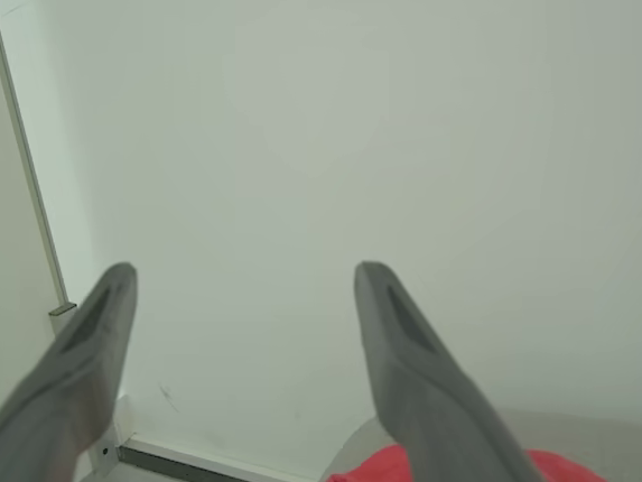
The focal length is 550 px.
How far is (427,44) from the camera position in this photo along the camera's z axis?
608 mm

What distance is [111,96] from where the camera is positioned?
77.6 centimetres

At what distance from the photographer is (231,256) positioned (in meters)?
0.759

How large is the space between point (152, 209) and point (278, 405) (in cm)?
34.6

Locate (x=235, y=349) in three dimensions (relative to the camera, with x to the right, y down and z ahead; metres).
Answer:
(-0.125, 0.160, 0.790)

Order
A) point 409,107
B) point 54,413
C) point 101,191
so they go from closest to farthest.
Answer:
point 54,413 → point 409,107 → point 101,191

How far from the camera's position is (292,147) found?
68.8cm

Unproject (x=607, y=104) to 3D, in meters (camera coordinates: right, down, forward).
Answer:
(0.270, -0.129, 0.560)

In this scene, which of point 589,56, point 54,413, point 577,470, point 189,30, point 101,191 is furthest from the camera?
point 101,191

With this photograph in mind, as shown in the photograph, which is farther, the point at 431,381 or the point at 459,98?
the point at 459,98

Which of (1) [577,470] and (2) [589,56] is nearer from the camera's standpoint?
(1) [577,470]

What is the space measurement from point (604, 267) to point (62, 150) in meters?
0.750

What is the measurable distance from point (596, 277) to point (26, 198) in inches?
30.52

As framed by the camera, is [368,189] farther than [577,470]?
Yes

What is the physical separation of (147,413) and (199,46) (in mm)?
603

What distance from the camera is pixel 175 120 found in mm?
744

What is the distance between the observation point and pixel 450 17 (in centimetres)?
59.3

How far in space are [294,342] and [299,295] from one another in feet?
0.231

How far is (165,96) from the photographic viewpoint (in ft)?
2.437

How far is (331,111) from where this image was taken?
0.661 metres

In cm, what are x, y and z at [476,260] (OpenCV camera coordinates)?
(17.1, 2.2, 63.5)

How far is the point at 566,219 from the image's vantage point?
59.3cm

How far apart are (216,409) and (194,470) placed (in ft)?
0.457
